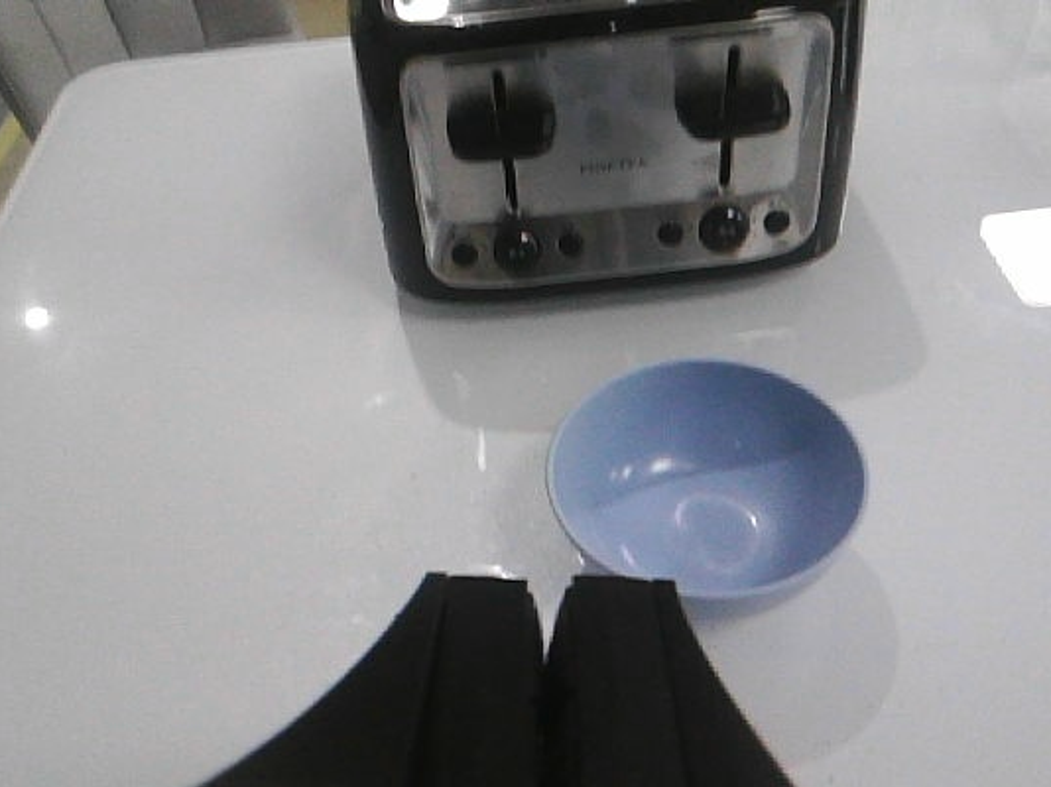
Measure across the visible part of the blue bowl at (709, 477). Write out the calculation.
True size ≈ 13.0 cm
Opposite edges: (562, 426), (850, 528)
Size in the image = √((850 - 562)² + (528 - 426)²) = 306 px
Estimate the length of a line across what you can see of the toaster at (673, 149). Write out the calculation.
True size ≈ 25.1 cm
Opposite edges: (370, 149), (849, 149)
Size in the image = 849 - 370 = 479 px
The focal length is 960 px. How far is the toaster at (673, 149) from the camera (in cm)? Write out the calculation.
Depth = focal length · true size / size in the image = 960 · 25.1 / 479 = 50.3 cm
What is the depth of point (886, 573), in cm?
43.6
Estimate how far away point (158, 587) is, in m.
0.459
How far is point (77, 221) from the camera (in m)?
0.675
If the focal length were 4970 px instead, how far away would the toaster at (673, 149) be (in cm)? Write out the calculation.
Depth = focal length · true size / size in the image = 4970 · 25.1 / 479 = 260.4 cm
